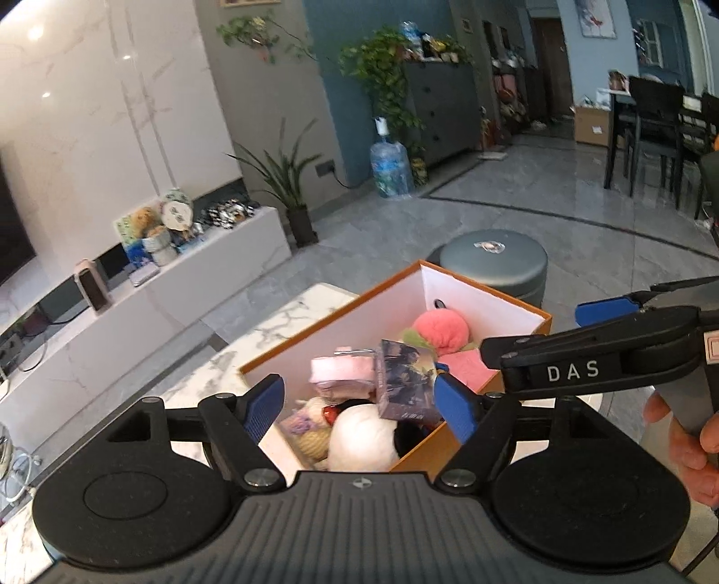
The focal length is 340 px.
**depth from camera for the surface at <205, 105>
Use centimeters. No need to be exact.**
Approximately 143 centimeters.

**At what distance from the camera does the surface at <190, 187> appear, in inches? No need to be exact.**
I'd say 60 inches.

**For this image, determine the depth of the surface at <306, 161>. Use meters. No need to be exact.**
It's roughly 1.58 meters from the lens.

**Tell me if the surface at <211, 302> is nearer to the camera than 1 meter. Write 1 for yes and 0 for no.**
0

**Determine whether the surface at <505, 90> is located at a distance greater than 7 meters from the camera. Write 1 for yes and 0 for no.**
0

